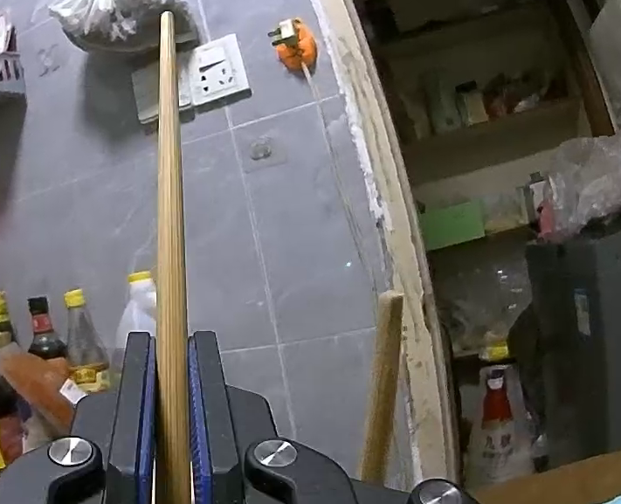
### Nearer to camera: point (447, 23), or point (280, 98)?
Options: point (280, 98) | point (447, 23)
point (280, 98)

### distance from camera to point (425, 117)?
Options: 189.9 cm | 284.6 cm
189.9 cm

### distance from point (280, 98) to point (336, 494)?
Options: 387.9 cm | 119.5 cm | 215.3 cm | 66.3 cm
66.3 cm

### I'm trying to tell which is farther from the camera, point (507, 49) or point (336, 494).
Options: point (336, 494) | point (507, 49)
point (507, 49)

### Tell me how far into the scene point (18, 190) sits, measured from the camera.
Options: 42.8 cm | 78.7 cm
78.7 cm

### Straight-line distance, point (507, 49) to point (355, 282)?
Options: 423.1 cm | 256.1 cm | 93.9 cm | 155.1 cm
155.1 cm

